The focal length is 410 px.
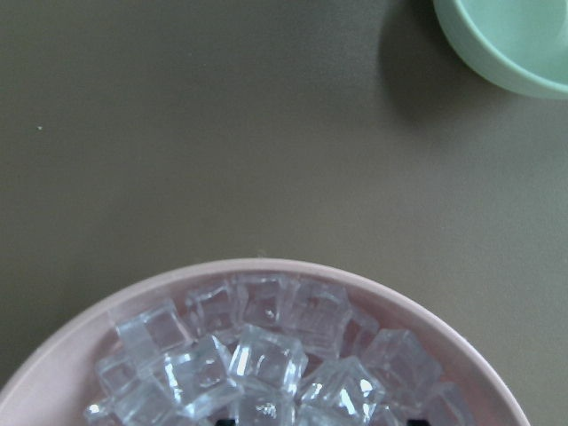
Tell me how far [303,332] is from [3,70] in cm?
21.8

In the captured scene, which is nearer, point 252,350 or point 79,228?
point 252,350

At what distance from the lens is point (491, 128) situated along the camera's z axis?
235mm

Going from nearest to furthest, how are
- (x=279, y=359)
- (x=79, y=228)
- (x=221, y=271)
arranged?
1. (x=221, y=271)
2. (x=279, y=359)
3. (x=79, y=228)

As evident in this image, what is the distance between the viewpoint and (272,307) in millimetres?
163

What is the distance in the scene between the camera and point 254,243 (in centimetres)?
23.0

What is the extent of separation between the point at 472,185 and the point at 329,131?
0.09m

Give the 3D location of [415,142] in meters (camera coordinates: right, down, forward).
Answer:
(0.074, -0.039, 0.233)

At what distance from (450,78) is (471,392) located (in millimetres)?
167

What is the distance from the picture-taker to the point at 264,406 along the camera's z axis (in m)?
0.16

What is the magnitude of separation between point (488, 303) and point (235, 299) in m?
0.15

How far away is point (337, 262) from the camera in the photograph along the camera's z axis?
0.23 metres

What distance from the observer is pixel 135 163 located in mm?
230

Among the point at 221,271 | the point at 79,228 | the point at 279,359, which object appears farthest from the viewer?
the point at 79,228

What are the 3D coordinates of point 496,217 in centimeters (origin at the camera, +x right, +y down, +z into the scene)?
(12.0, 0.3, 23.4)

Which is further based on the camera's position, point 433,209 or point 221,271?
point 433,209

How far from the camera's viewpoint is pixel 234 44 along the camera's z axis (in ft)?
0.76

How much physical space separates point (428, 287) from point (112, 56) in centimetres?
22.1

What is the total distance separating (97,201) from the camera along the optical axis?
229 millimetres

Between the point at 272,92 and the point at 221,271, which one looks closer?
the point at 221,271

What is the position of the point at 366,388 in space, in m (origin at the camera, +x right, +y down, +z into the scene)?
(0.033, 0.071, 0.165)

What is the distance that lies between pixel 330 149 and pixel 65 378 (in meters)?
0.17

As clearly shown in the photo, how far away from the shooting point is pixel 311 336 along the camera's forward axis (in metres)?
0.17
